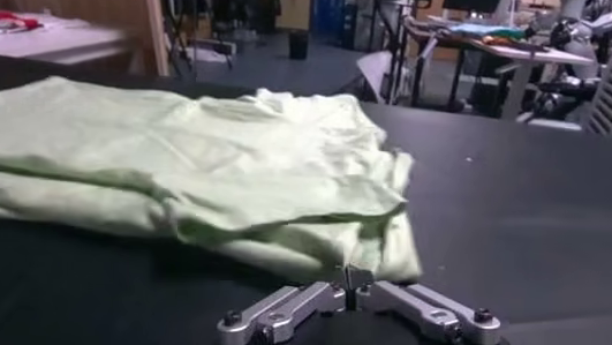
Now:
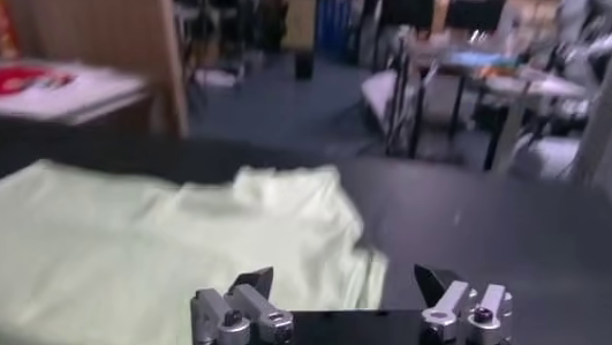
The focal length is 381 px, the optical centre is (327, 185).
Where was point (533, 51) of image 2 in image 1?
[533, 30]
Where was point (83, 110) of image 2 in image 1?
[49, 55]
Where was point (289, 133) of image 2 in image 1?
hidden
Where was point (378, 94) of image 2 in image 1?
[375, 70]
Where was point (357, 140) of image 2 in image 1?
hidden
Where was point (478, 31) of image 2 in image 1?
[477, 13]
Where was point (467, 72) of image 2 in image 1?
[469, 39]
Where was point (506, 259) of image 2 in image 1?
[527, 198]
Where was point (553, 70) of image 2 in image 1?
[554, 48]
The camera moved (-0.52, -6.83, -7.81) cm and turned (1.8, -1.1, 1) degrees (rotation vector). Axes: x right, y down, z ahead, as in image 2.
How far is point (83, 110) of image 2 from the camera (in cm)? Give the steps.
Same point in image 1: (49, 55)
Lens distortion: small
Corrected for the turn = (49, 55) rotated by (-1.8, 1.1, -1) degrees = (61, 75)
Parallax in y = 75 - 110 = -35 px
Pixels from centre = 75 - 185 = -110 px
Depth = (focal length * move down - pixels from centre * move ahead) / parallax = (381 * (-6.83) - (-110) * (-7.81)) / (-35) = (-2602.23 - 859.1) / (-35) = -3461.33 / (-35) = 98.9 cm
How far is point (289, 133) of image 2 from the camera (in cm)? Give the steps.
Same point in image 1: hidden, so can't triangulate
Depth: about 322.9 cm
